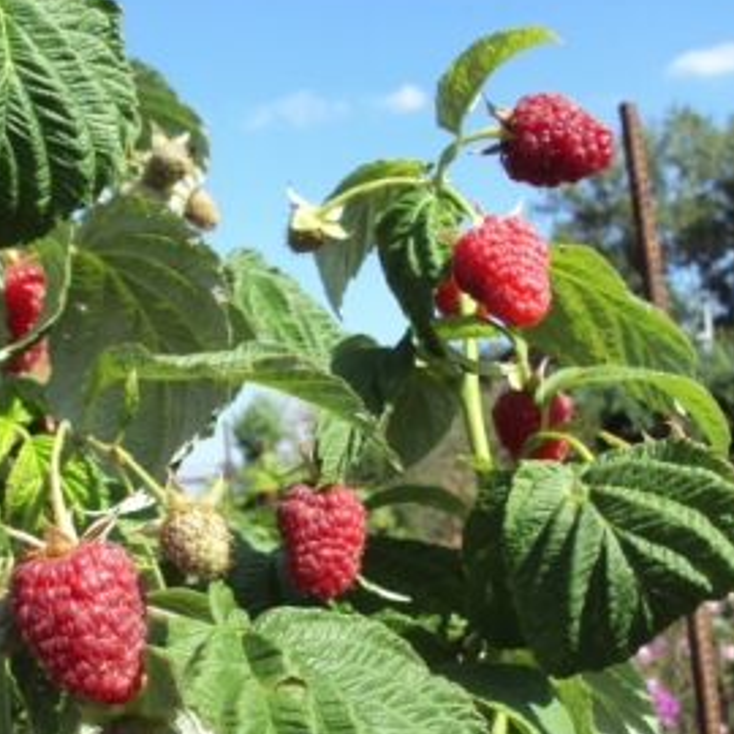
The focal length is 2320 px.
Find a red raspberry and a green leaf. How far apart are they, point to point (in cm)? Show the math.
Red raspberry: pixel (82, 618), depth ~ 38.3 cm
Green leaf: pixel (240, 373), depth ~ 40.7 cm
Gap in the image plane ~ 4.9 cm
Depth gap = 40.7 - 38.3 = 2.4 cm
Distance = sqrt(gap in the image plane**2 + depth gap**2) = sqrt(4.9**2 + 2.4**2) = 5.5 cm
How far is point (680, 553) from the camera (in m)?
0.437
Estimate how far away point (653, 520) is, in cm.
44.0
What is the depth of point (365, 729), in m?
0.386
